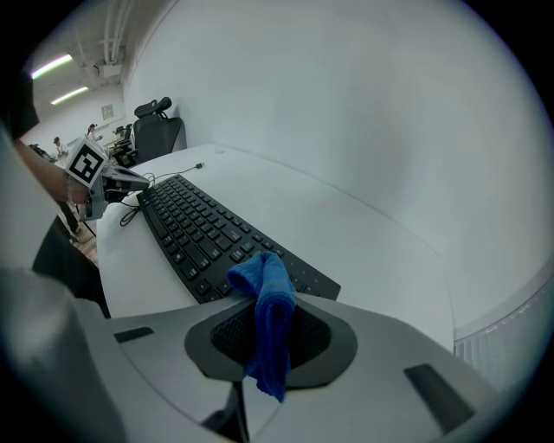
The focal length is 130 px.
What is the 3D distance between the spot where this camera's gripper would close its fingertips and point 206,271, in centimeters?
9.1

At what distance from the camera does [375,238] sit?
0.269m

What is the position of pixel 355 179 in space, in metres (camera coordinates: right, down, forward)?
(0.247, -0.145, 0.352)

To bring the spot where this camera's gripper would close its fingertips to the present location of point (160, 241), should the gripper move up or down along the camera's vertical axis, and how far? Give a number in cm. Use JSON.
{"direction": "up", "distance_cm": 2.9}

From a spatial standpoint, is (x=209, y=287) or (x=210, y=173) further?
(x=210, y=173)

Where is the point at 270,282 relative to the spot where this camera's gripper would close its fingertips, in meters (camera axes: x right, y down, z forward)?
(0.003, -0.012, -0.015)

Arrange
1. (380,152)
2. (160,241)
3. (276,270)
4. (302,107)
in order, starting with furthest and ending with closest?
1. (302,107)
2. (380,152)
3. (160,241)
4. (276,270)

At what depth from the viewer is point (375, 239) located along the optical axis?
26.7cm

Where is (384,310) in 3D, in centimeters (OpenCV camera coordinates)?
(18.1, 13.9, 15.4)

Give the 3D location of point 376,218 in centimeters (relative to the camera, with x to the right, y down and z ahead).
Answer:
(29.8, -2.4, 32.9)

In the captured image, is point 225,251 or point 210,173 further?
point 210,173

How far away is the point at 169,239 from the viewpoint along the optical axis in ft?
0.553

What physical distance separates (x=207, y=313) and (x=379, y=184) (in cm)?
46.2

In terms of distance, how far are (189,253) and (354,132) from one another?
475 mm

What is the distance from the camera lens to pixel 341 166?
14.11 inches

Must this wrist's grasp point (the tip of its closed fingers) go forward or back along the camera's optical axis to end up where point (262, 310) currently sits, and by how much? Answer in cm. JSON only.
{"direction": "back", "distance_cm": 3.3}

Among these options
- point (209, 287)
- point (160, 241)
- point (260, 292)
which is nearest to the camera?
point (260, 292)

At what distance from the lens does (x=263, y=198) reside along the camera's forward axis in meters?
0.309

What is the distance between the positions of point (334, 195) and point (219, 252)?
35.3 cm

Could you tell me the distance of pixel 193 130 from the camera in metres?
0.658

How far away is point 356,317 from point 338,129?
0.442 metres

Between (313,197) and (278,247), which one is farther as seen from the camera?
(313,197)

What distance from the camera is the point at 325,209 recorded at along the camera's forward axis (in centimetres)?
31.4

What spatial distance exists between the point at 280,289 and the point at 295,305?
0.016 meters

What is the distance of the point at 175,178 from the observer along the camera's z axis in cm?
28.3

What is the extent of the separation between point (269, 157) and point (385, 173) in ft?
1.366

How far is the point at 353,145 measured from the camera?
12.06 inches
